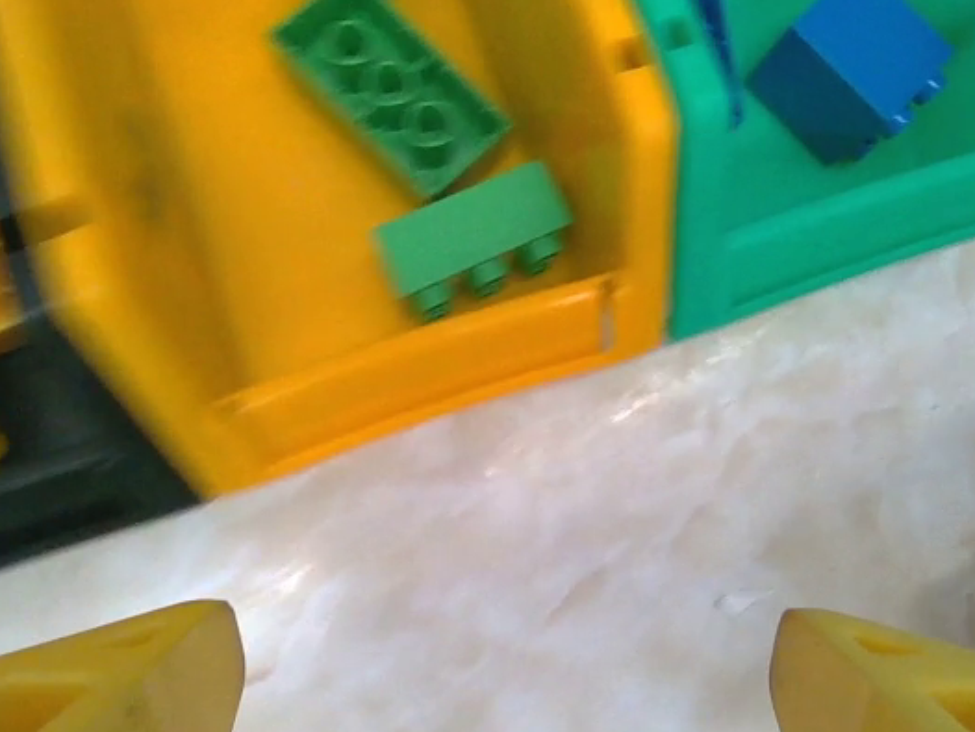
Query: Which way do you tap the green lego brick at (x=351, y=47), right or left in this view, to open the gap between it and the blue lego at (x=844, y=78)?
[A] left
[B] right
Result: A
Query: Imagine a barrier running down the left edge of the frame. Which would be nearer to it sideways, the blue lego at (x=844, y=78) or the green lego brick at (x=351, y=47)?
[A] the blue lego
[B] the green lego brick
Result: B
